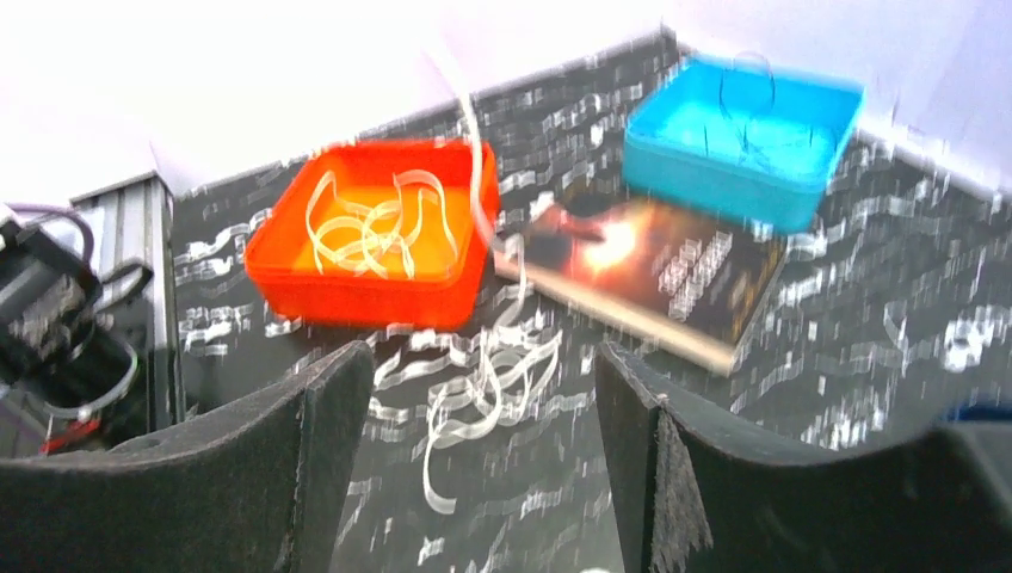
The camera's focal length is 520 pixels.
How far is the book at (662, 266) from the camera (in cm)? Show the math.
True size ≈ 20.5 cm
Opposite edges: (542, 212), (758, 310)
Size in the image = sqrt((758 - 542)^2 + (310 - 212)^2) = 237 px
Depth = focal length * true size / size in the image = 520 * 20.5 / 237 = 45.0 cm
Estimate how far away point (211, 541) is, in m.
0.067
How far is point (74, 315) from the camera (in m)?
0.340
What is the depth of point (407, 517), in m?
0.322
